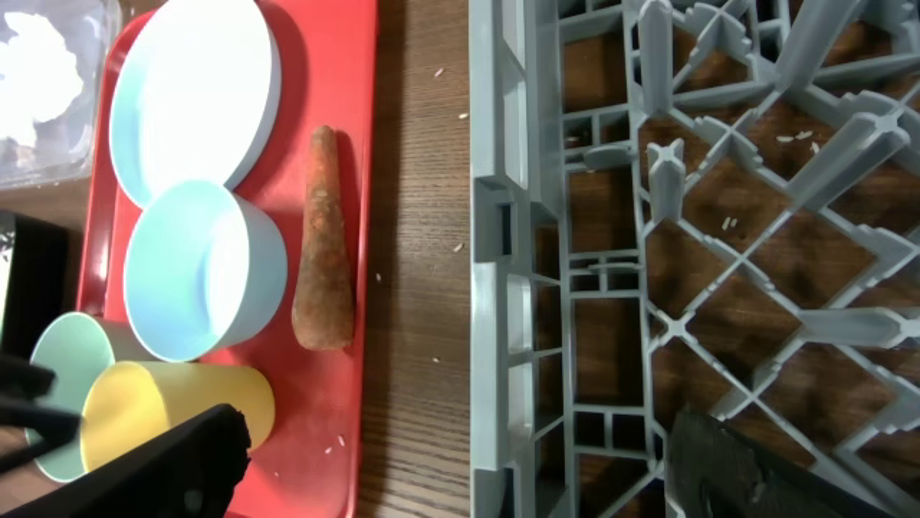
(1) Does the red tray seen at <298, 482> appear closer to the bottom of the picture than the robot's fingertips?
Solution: Yes.
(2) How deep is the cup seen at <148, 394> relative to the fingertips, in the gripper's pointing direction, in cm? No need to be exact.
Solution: 13cm forward.
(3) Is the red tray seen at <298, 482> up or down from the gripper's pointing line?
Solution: Go down.
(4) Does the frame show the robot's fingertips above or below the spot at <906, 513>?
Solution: The robot's fingertips appear above the spot at <906, 513> in the frame.
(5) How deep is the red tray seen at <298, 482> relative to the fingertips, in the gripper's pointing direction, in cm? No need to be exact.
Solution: 14cm forward.
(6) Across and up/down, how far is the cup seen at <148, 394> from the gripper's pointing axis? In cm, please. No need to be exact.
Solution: It's 17cm left and 10cm down.
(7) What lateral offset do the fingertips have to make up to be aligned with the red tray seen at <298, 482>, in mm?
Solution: My estimate is 101mm left.
